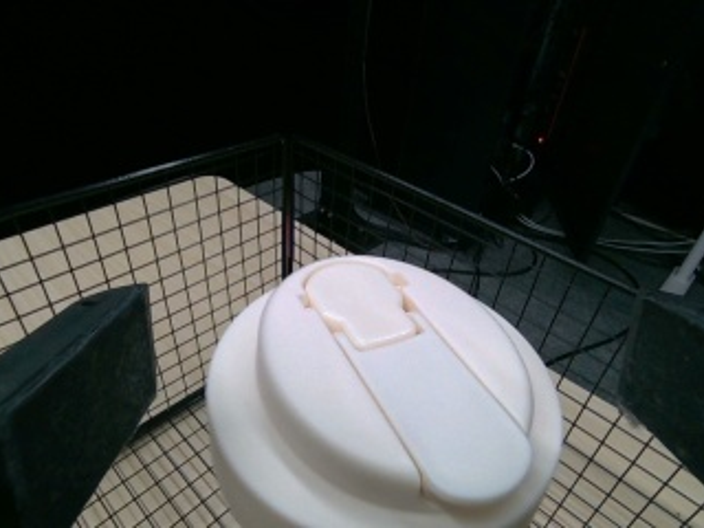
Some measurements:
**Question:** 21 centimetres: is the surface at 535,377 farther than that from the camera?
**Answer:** no

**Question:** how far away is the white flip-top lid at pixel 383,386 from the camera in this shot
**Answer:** approx. 10.1 centimetres

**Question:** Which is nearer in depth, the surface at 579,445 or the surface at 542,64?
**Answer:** the surface at 579,445

